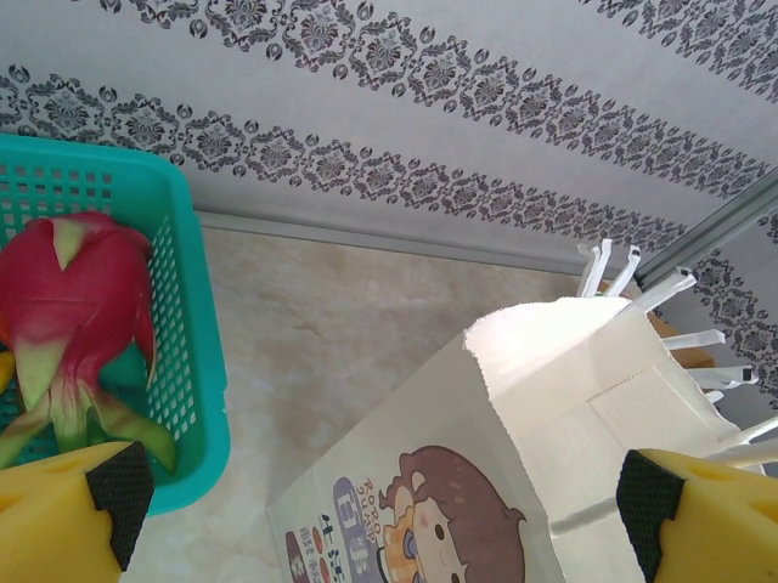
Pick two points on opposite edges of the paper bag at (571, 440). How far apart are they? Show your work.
Actual span: about 17.1 cm
Endpoints: (342, 440), (720, 440)
Apparent span = 720 - 342 = 378 px
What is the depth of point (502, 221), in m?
0.654
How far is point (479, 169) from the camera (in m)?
0.561
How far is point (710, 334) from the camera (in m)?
0.399
